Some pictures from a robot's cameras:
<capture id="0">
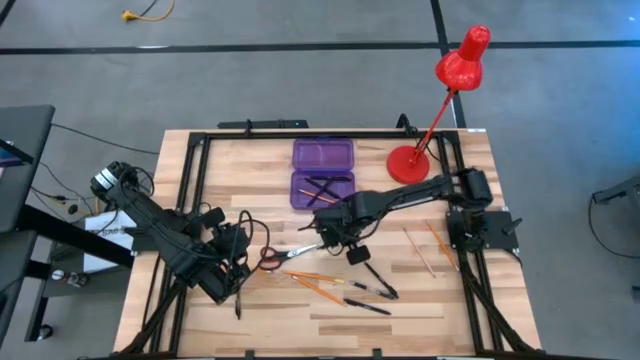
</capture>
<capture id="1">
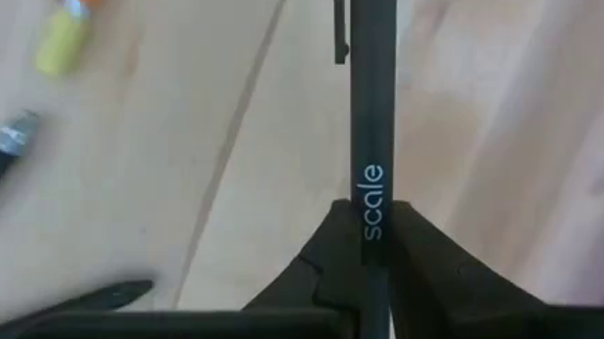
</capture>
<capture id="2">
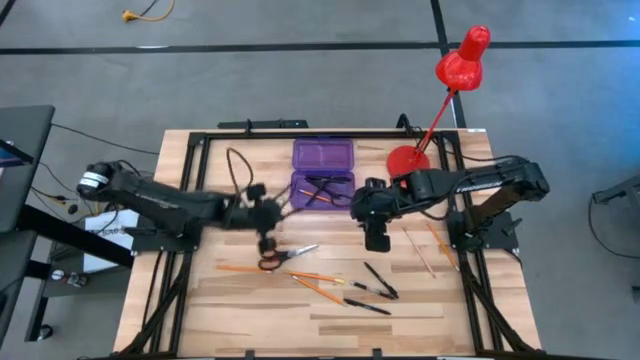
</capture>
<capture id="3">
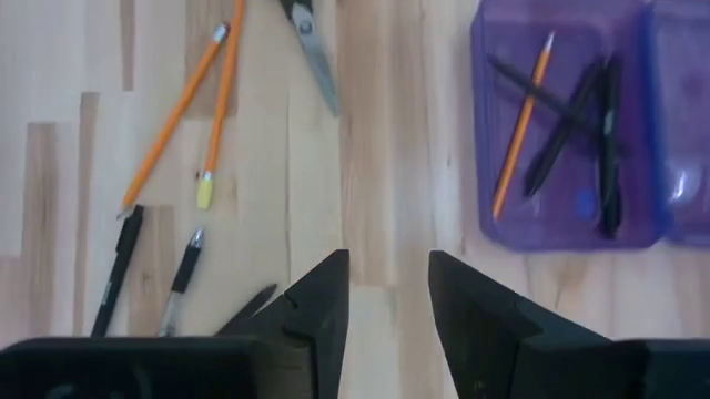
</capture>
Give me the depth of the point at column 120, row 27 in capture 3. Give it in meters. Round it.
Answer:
0.31 m
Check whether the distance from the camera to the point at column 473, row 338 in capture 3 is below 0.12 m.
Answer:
Yep
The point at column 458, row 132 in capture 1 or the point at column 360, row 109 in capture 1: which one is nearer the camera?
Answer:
The point at column 360, row 109 in capture 1
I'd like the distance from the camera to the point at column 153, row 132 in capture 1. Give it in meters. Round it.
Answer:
0.17 m
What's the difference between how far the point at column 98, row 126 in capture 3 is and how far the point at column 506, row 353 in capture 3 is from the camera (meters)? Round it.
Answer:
0.24 m
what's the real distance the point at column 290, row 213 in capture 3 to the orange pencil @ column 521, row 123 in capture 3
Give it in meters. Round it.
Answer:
0.21 m
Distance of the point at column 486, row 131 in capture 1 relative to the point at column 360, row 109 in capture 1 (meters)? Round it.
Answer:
0.10 m
